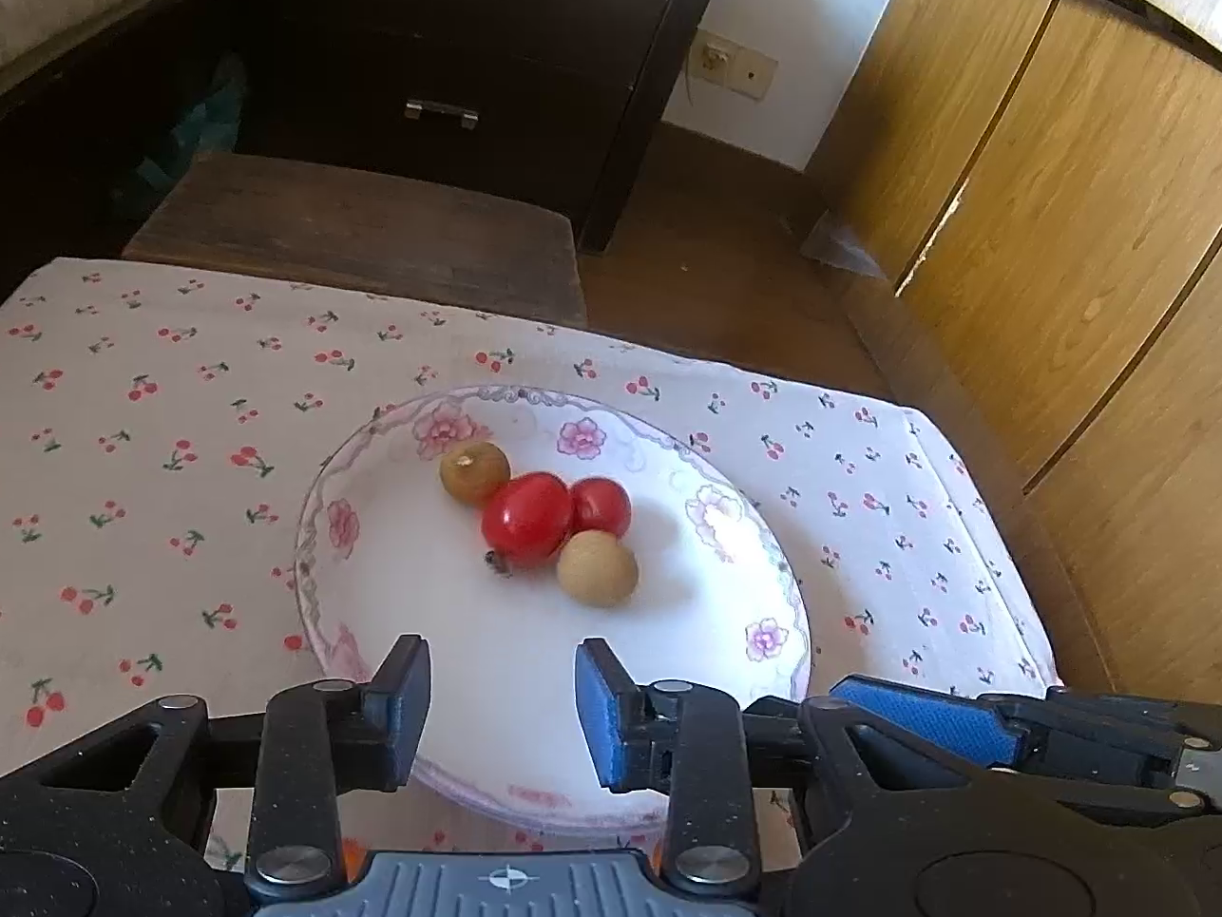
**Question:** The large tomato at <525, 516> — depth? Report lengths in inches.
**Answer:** About 10.1 inches.

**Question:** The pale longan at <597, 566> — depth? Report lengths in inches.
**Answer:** About 10.1 inches.

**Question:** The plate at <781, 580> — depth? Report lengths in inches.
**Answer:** About 10.5 inches.

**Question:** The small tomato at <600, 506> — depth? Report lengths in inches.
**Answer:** About 10.7 inches.

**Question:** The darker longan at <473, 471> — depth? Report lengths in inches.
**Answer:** About 10.8 inches.

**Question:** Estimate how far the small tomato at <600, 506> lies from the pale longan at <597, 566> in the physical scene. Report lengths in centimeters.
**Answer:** Roughly 2.7 centimeters.

